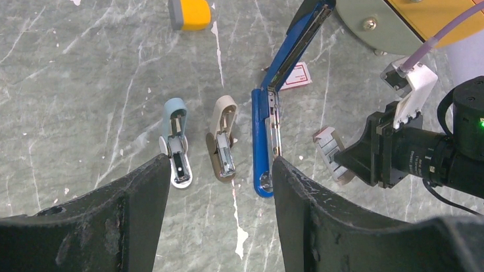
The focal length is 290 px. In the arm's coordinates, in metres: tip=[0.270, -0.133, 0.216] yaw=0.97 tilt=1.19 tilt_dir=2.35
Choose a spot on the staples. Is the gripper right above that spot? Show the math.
Staples: pixel (329, 150)
Spot straight below the gripper: (149, 182)
Gap right in the picture ≈ 0.271 m
Gap up in the picture ≈ 0.059 m
Picture right, in the arm's axes = (cos(yaw), sin(yaw)) = (cos(0.97), sin(0.97)) = (0.565, 0.825)
Picture up, in the arm's axes = (-sin(yaw), cos(yaw)) = (-0.825, 0.565)
Move = gap right × picture right + gap up × picture up = 0.271 × (0.565, 0.825) + 0.059 × (-0.825, 0.565) = (0.104, 0.257) m
Target = tip + move = (0.270, -0.133) + (0.104, 0.257) = (0.374, 0.124) m
Length of the move = √(0.104² + 0.257²) = 0.277 m
Lined up (within 0.02 m)? 0.277 ≥ 0.02, so no
